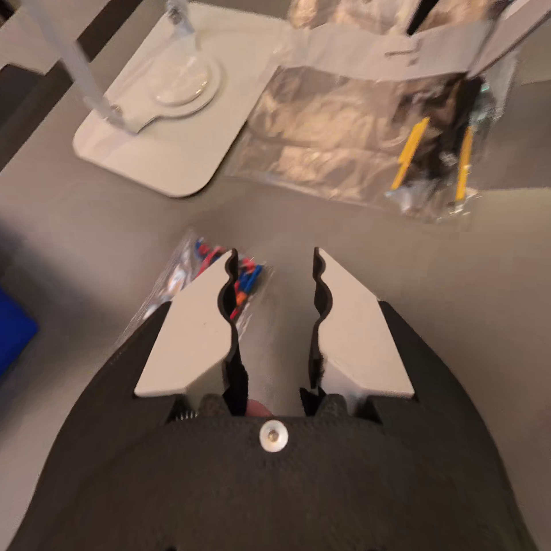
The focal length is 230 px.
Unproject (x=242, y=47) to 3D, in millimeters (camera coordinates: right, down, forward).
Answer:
(-34, -241, 244)

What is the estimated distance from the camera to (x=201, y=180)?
0.21 m

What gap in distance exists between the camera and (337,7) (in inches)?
8.18

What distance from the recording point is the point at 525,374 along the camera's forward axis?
0.481 ft

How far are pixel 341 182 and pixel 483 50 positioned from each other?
10.2cm

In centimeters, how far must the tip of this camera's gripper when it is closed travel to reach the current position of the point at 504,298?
16.0

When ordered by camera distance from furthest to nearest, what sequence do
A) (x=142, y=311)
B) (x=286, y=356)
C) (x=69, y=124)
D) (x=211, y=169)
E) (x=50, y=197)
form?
(x=69, y=124)
(x=50, y=197)
(x=211, y=169)
(x=142, y=311)
(x=286, y=356)

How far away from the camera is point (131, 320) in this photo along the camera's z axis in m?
0.19

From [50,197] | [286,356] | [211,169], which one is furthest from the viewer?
[50,197]

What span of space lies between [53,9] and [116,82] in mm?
197

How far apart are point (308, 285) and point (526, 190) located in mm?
178

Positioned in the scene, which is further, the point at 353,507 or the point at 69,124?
the point at 69,124

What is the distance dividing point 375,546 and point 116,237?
0.820ft

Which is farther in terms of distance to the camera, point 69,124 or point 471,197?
point 69,124

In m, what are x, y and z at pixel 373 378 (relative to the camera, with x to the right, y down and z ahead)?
(0.027, 0.029, 0.064)

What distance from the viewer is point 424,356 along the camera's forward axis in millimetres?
70

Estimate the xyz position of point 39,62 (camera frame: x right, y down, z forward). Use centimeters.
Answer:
(-29.3, -26.4, 28.7)

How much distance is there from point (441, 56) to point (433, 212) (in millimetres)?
118

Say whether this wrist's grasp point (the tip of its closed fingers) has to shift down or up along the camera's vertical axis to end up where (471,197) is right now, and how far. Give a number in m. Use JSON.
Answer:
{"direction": "up", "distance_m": 0.045}

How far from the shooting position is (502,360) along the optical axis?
15.0 centimetres

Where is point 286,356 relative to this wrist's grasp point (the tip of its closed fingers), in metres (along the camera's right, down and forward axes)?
(0.008, 0.074, 0.016)

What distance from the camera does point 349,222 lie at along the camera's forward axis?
0.611ft

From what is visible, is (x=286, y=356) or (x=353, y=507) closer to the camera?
(x=353, y=507)

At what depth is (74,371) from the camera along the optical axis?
0.19 m

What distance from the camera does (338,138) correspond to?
205 mm

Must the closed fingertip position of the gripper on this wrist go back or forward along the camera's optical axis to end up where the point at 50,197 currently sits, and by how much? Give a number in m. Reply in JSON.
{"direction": "forward", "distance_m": 0.081}

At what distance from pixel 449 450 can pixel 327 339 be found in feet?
0.12
